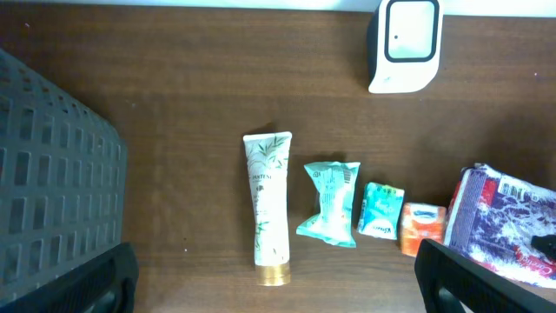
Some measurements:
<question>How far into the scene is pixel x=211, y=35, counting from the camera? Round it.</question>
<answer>47 cm from the camera.</answer>
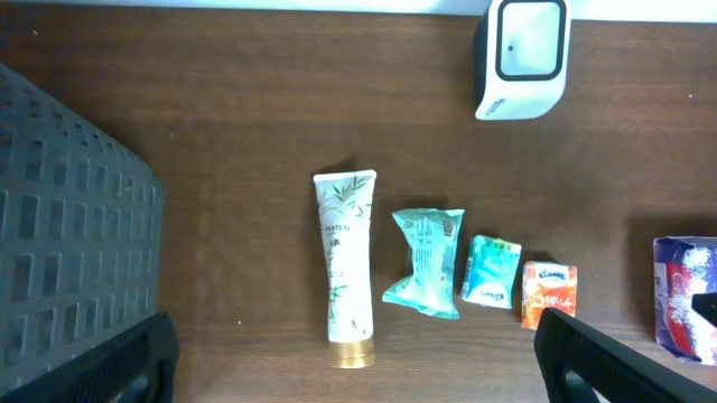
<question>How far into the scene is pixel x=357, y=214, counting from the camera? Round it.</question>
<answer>40 cm from the camera.</answer>
